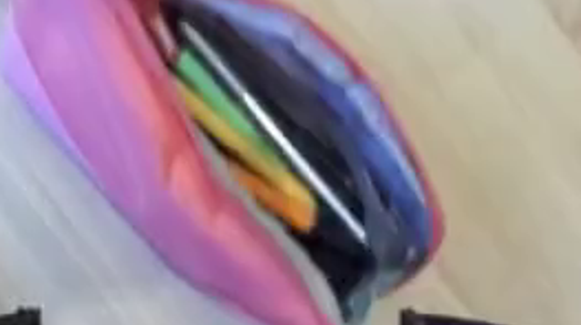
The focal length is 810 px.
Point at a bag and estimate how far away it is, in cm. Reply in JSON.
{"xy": [235, 204], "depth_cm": 33.5}
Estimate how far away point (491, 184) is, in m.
0.43
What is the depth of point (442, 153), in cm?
42.8
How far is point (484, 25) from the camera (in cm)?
43.5
